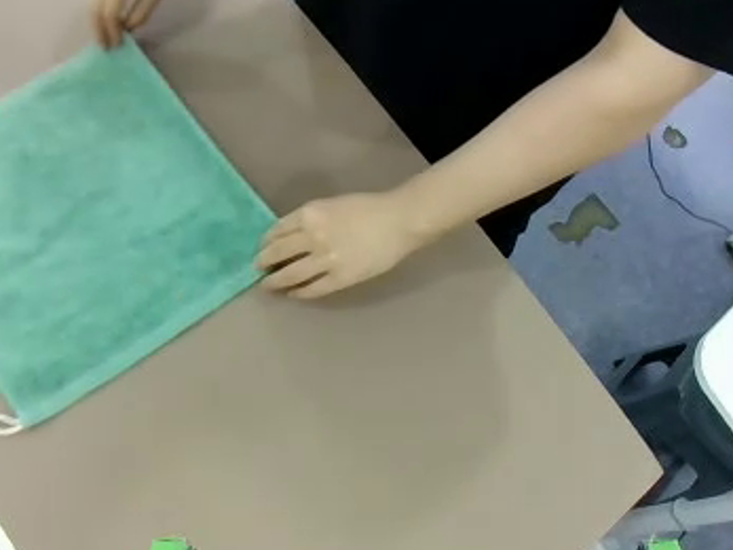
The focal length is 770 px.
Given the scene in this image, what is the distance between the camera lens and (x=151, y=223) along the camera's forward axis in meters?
0.782

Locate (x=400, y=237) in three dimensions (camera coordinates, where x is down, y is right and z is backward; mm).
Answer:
(-35, 31, -715)

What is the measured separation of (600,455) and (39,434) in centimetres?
58.8

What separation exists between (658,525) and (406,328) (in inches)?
33.24

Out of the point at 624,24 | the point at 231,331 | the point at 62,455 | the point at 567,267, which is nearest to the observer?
the point at 624,24

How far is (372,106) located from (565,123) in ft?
0.957

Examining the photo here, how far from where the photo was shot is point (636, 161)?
6.972ft

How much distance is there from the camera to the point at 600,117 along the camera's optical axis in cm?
65.2

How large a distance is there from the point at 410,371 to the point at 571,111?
309 mm

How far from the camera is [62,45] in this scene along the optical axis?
840mm

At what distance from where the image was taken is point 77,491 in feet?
2.197

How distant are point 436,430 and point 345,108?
1.262 ft

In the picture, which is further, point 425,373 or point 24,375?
point 425,373

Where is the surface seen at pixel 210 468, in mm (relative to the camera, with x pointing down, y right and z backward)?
(182, -150, -705)

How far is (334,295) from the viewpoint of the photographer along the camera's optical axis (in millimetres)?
799

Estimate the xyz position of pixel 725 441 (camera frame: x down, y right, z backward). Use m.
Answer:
(0.316, 0.711, -1.377)

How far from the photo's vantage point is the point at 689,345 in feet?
5.042

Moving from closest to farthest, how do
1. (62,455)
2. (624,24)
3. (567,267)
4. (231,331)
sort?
(624,24)
(62,455)
(231,331)
(567,267)

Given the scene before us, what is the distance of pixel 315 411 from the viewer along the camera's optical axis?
74.8 cm

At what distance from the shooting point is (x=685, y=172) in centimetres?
216.1

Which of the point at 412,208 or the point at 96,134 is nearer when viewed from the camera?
the point at 412,208

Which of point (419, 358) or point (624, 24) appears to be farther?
point (419, 358)

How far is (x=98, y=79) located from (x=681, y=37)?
61.9cm
